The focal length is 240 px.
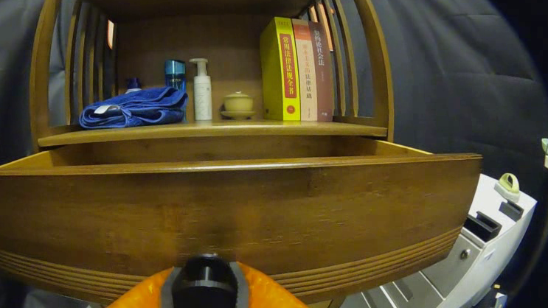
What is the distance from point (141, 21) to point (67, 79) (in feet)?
1.217

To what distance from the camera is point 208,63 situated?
60.9 centimetres

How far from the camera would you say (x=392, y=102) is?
0.347m

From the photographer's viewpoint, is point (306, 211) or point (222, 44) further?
point (222, 44)

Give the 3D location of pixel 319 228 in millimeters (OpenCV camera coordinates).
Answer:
(34, 57, 159)

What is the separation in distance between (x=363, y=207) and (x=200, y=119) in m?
0.508

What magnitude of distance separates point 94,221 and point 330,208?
0.158 metres

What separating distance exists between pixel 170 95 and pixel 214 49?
255mm

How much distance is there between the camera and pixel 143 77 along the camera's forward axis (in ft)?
1.883

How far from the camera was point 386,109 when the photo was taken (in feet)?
1.156

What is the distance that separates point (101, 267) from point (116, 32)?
72.8 centimetres

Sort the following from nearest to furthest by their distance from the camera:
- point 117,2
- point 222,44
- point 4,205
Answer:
point 4,205, point 117,2, point 222,44

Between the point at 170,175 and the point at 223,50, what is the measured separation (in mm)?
602

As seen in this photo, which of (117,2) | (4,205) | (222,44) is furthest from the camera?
(222,44)

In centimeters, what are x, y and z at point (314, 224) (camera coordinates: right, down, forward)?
(3.0, 5.3, 15.7)

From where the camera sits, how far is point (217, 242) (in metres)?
0.142

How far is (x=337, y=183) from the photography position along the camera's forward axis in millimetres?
156

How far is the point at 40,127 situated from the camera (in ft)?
0.803

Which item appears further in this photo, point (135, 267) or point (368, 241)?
point (368, 241)

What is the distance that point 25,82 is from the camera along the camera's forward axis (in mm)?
530

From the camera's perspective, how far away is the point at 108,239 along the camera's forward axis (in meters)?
0.122

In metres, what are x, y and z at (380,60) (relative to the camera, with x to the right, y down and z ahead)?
(0.186, -0.172, 0.341)

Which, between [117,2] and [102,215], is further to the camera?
[117,2]
